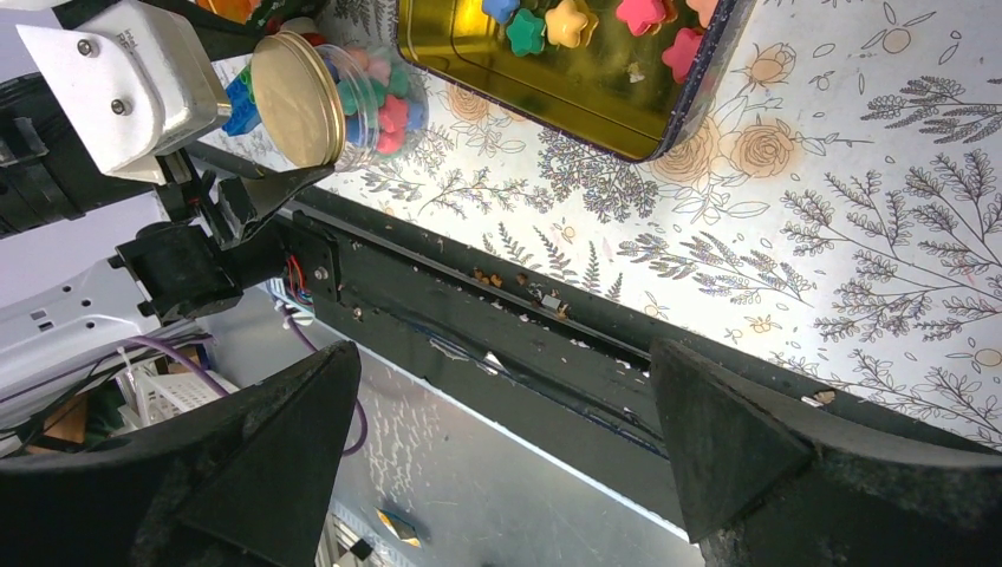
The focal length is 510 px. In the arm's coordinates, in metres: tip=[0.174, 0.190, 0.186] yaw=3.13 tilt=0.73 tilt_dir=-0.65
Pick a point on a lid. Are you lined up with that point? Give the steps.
Lid: pixel (297, 99)
Where the gripper would land if lowered straight down: (699, 202)
Offset right in the image ≈ -0.226 m
Offset up in the image ≈ 0.049 m
Image right, in the arm's axes = (cos(yaw), sin(yaw)) = (cos(3.13), sin(3.13)) = (-1.000, 0.012)
Image up, in the arm's axes = (-sin(yaw), cos(yaw)) = (-0.012, -1.000)
Move = offset right × image right + offset up × image up = -0.226 × (-1.000, 0.012) + 0.049 × (-0.012, -1.000) = (0.225, -0.052) m
New position = tip + move = (0.174, 0.190) + (0.225, -0.052) = (0.399, 0.138) m
Length of the move = √(0.225² + (-0.052)²) = 0.231 m
Lined up (within 0.02 m)? 0.231 ≥ 0.02, so no
